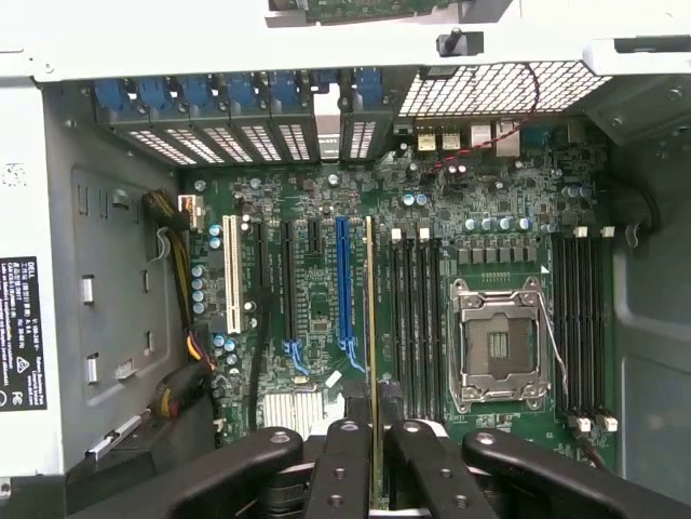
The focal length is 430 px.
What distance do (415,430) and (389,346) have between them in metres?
0.22

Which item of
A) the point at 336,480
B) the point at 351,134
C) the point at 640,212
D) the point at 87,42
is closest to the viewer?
the point at 336,480

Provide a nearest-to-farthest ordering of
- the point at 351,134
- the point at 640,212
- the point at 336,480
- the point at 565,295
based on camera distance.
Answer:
the point at 336,480, the point at 351,134, the point at 640,212, the point at 565,295

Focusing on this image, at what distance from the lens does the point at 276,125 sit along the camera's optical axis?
227 millimetres

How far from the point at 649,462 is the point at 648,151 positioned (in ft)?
0.72

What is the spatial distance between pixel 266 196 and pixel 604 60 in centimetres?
22.5

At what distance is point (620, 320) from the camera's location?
324 mm

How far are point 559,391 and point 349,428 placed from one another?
0.902 feet

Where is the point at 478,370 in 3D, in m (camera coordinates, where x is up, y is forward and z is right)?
(-0.081, 0.324, 0.103)

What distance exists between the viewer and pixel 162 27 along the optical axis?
1.081 ft

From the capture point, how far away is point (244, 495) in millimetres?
90

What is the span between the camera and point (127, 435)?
8.98 inches

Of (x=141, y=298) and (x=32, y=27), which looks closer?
(x=141, y=298)

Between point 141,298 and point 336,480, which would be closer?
point 336,480

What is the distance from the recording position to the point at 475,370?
324mm

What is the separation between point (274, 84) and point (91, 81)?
91mm

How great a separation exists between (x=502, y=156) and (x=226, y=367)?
254 mm

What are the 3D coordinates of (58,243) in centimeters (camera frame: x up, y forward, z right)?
(0.9, 18.3, -12.4)

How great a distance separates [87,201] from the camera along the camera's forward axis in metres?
0.21

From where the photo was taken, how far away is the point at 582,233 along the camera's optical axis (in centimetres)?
30.7

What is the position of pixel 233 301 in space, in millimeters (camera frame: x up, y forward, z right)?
(-27, 311, -81)

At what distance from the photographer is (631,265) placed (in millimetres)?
315

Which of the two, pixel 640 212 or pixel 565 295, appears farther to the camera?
pixel 565 295
